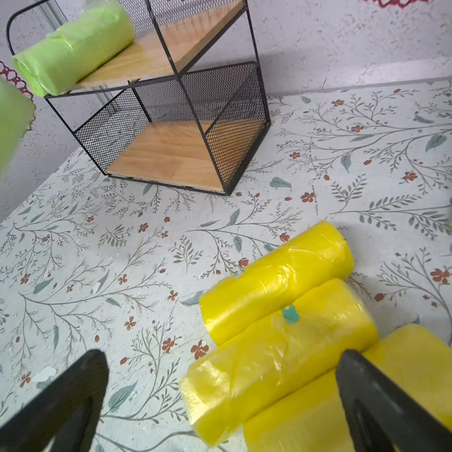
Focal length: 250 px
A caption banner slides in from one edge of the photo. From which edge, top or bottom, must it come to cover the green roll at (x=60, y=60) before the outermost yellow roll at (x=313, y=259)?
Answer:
Top.
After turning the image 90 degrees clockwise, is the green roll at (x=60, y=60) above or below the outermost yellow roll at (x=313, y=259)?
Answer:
Above.
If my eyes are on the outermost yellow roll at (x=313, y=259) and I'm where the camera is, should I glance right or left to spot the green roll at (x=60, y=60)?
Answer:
Left.
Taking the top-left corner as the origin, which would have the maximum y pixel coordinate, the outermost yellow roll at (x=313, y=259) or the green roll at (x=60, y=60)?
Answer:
The outermost yellow roll.
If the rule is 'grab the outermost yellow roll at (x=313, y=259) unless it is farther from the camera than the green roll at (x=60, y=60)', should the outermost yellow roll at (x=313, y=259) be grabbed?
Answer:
Yes.
